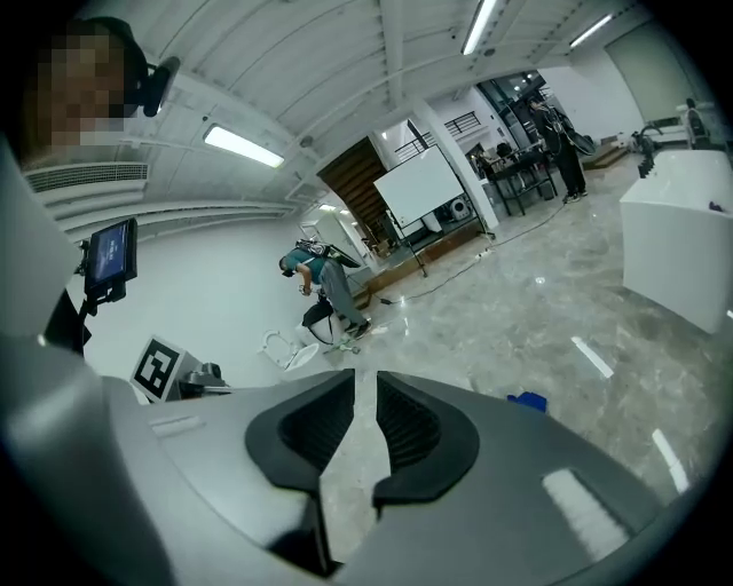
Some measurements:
the spot at (267, 261) distance from viewpoint	2.81 m
camera depth of the spot at (456, 338)	1.25 m
the spot at (469, 215) depth estimate	3.03 m
the spot at (456, 338) / the spot at (469, 215) distance	2.88 m
measured distance the spot at (419, 277) to the spot at (377, 329)	1.20 m
